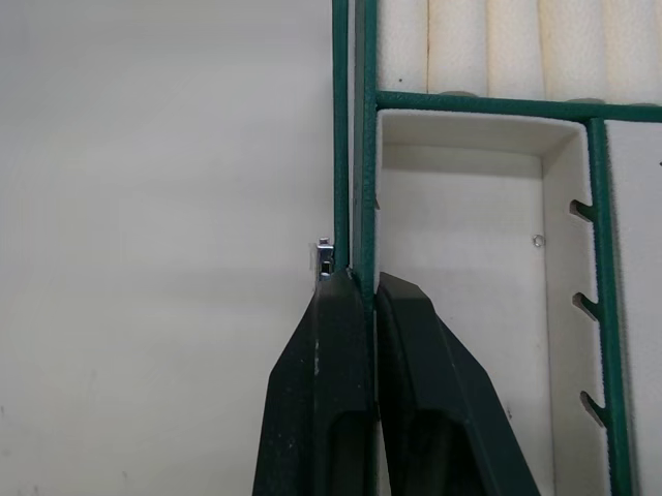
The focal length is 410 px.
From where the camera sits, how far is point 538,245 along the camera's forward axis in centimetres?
11.5

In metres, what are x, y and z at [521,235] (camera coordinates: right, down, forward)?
(0.055, -0.003, 0.115)

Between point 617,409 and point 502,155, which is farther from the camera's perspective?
point 502,155

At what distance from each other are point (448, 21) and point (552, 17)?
0.030 m

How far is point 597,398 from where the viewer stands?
93 mm

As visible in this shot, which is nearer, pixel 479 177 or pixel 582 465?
pixel 582 465

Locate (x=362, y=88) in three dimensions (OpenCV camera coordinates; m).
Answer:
(0.008, -0.039, 0.098)

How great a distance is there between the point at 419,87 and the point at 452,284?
53 millimetres

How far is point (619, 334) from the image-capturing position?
0.093 metres

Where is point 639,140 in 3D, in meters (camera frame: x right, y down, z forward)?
(0.079, -0.027, 0.100)

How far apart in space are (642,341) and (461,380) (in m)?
0.059

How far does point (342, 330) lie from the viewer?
68 mm

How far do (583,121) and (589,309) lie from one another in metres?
0.048

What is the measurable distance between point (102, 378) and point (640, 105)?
0.210 m

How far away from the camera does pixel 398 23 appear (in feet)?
0.331

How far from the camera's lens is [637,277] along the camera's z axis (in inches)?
3.71

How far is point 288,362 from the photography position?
0.068 m

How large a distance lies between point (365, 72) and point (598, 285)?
7.6 cm

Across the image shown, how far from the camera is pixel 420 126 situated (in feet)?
0.338

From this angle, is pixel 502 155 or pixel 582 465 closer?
pixel 582 465

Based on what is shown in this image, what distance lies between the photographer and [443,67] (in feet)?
0.332
